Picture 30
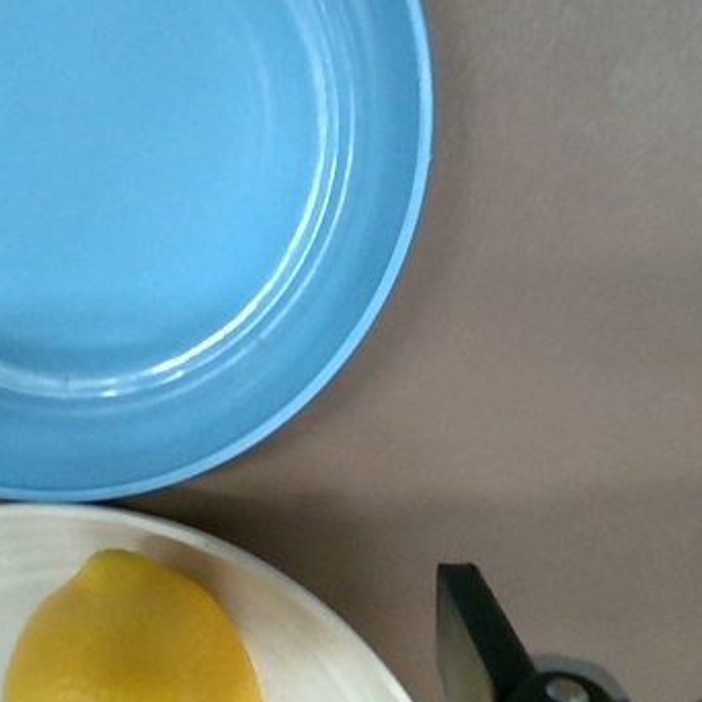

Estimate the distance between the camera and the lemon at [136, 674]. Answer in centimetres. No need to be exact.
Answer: 18
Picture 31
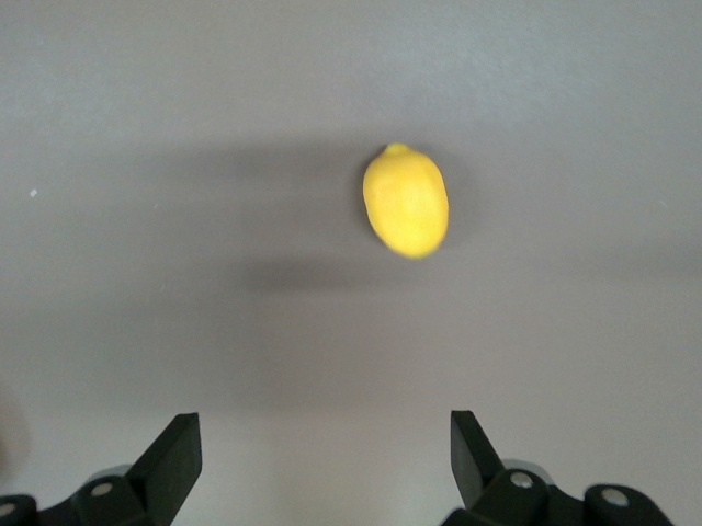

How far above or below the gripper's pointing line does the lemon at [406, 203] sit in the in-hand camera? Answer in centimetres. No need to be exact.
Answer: 9 up
